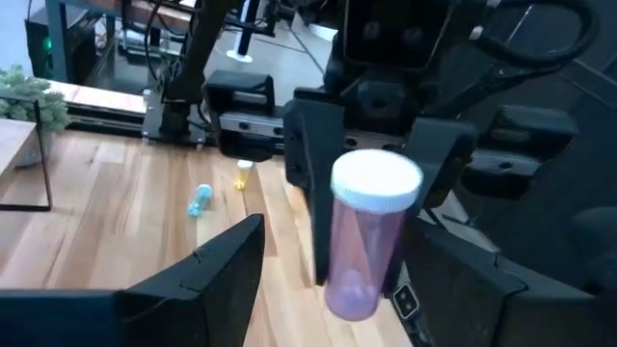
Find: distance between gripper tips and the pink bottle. about 22 millimetres
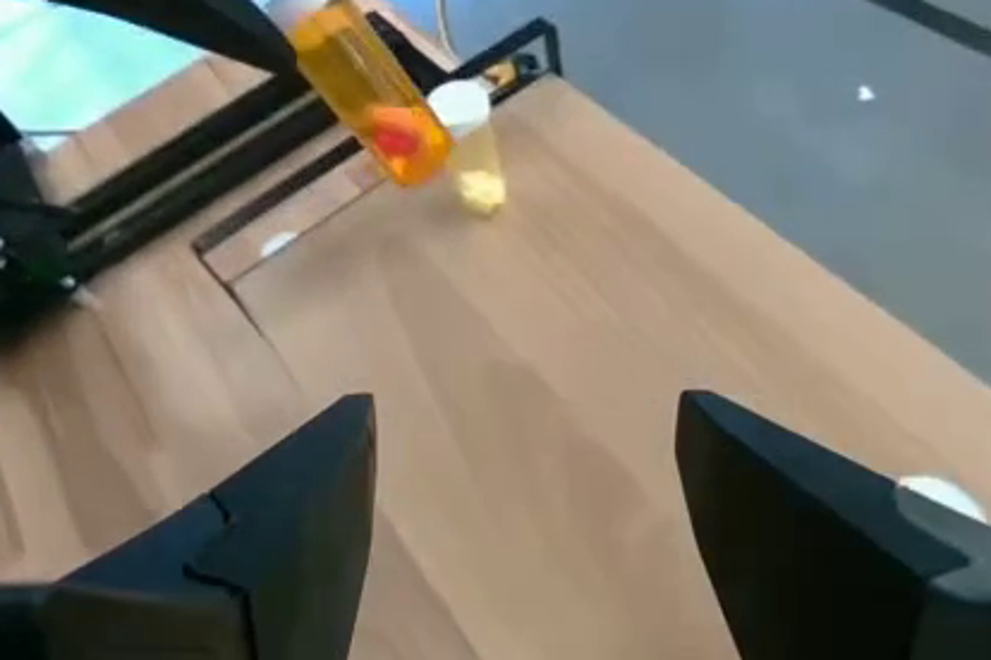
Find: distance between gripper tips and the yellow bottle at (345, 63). about 117 millimetres
